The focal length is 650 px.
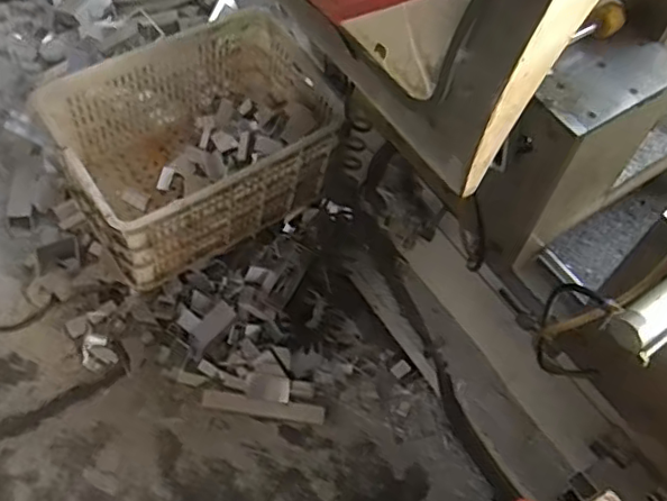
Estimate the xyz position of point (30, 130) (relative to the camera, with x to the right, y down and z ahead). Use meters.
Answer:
(-0.791, -0.313, 1.687)

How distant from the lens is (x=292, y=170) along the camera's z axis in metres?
1.232

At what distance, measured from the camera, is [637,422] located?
98.3cm

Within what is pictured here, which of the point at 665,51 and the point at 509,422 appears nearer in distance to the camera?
the point at 665,51

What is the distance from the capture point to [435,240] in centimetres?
129.0

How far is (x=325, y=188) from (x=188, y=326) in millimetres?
427

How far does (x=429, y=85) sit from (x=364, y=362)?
88.2cm

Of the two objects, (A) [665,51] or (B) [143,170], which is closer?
(A) [665,51]

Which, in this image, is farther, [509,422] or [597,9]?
[509,422]

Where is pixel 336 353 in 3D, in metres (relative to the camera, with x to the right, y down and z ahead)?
(0.006, 0.226, 1.420)

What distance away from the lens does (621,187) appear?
3.409 ft

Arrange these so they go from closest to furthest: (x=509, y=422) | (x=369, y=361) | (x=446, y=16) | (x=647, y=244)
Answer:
(x=446, y=16) < (x=647, y=244) < (x=509, y=422) < (x=369, y=361)

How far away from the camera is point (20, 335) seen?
1434 mm

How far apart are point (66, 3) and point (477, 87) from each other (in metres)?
1.649

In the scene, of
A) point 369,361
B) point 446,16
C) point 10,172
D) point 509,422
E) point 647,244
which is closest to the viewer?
point 446,16

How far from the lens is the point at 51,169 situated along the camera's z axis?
1582 mm

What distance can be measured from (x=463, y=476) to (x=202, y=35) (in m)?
1.031

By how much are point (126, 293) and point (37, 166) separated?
16.70 inches

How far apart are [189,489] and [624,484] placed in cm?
81.6

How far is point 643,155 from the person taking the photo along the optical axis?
1.011 meters

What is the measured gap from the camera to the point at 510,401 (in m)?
1.256

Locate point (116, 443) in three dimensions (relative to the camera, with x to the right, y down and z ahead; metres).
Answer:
(-0.452, 0.401, 1.344)

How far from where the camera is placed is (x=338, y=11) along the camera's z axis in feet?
2.321
